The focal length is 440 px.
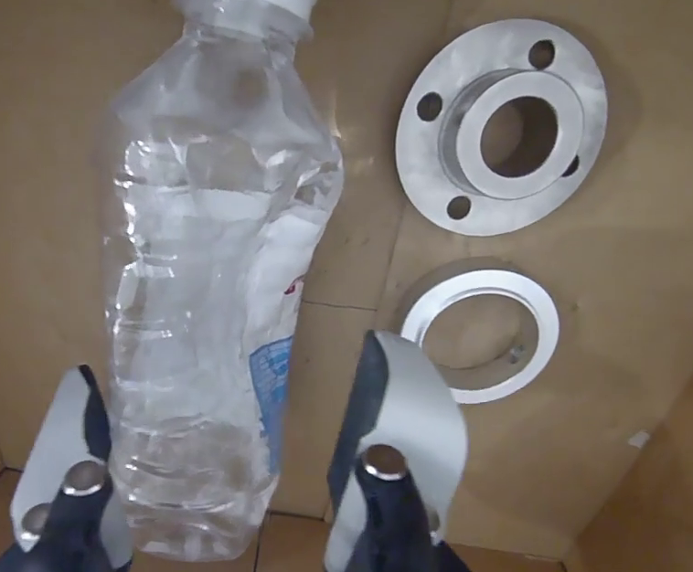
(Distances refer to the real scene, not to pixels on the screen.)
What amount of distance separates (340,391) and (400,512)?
0.11m

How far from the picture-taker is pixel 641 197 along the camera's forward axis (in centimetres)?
15.5

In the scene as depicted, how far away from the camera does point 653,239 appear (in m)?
0.16

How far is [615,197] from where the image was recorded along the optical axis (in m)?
0.15

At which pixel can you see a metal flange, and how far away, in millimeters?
(504,140), 147 millimeters

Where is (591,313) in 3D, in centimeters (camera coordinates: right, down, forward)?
(8.3, 1.1, 16.9)

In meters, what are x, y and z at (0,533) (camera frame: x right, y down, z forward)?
(-0.154, 0.111, 0.157)

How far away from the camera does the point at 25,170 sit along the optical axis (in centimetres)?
14.3

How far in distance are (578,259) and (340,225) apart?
79 mm

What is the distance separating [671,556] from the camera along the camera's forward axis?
6.78 inches

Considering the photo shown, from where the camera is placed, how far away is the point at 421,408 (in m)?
0.09

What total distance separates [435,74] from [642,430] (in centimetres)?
15.7

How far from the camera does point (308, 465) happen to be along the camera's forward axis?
0.633 ft

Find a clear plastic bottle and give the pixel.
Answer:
[214, 244]

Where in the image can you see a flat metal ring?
(480,333)

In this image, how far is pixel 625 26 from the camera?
138 millimetres

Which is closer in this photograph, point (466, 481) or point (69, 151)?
point (69, 151)

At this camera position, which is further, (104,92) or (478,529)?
(478,529)

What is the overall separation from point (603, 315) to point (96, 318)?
0.19 meters
